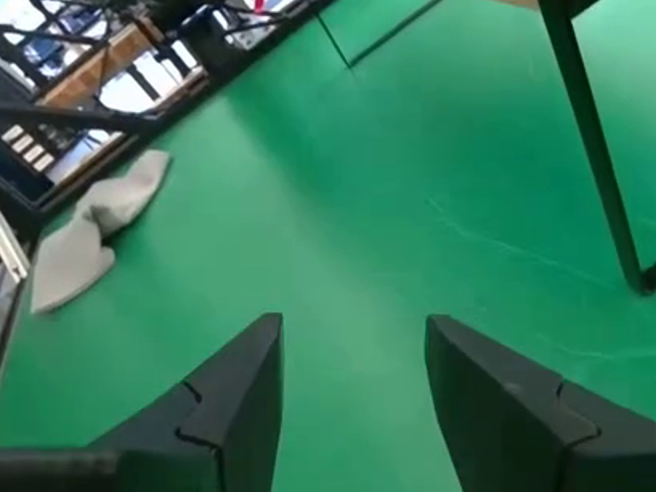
I need to know: is the point at (332, 420) over 0.4 m from the camera? Reply YES or NO. NO
From the camera, how far is the point at (263, 403)? Roughly is fine. I'd say 0.08 m.
If I'm looking through this camera, how far away is the point at (257, 364)? Roughly is fine. About 0.08 m.
I want to know how far the point at (498, 463) is from the camera. Roughly is fine. Its depth is about 0.08 m.
For my depth test, please say which of the point at (481, 178) and the point at (10, 295) is the farther object. The farther one is the point at (10, 295).
How far does the point at (12, 298) lie from the point of view of this shot? Roughly is fine. Depth: 0.63 m.
